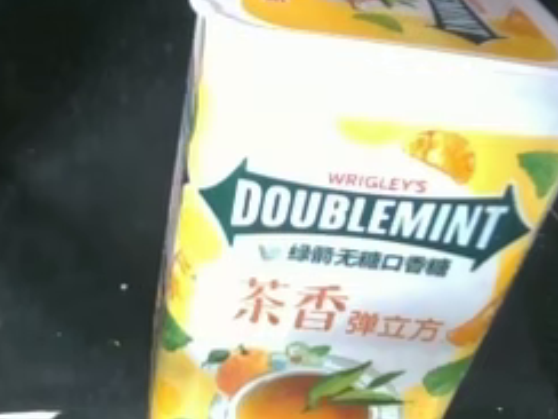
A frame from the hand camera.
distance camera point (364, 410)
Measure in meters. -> It's about 0.103 m away.
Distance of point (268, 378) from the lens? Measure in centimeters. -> Roughly 9.8 cm from the viewpoint.
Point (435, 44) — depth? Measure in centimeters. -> It's 8.0 cm away.
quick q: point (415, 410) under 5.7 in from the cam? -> Yes.
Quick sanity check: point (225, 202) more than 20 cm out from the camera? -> No.
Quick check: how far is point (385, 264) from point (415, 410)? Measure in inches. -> They're about 1.0 in apart.
